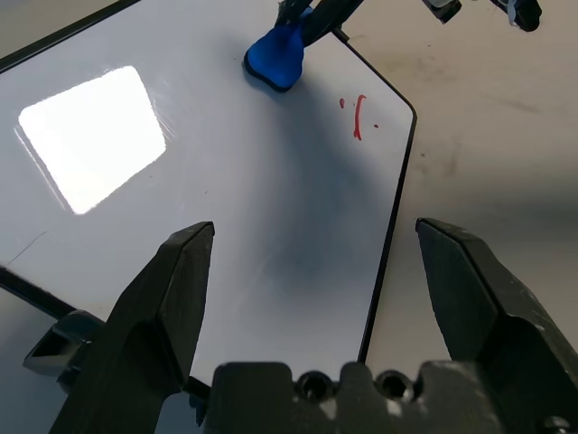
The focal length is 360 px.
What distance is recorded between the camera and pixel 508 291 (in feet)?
0.26

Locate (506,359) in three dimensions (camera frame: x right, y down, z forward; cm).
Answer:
(4.7, 3.0, 7.7)

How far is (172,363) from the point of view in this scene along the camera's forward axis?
0.08m

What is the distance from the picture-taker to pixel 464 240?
0.10 m

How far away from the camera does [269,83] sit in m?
0.23

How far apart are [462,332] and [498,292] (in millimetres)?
15

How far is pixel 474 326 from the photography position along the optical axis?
8.4 cm

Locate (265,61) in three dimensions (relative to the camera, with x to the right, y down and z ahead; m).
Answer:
(-0.014, -0.099, 0.222)

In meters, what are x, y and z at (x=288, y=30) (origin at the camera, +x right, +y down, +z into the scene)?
(0.000, -0.123, 0.231)

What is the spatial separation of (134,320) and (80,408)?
0.02 m

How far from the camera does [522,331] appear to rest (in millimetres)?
73

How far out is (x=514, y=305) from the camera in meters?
0.08

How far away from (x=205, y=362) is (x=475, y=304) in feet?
0.33

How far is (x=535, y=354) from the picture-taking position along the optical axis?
6.9 centimetres

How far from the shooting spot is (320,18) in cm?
22.7

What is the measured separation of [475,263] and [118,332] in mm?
83

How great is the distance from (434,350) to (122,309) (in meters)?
0.15
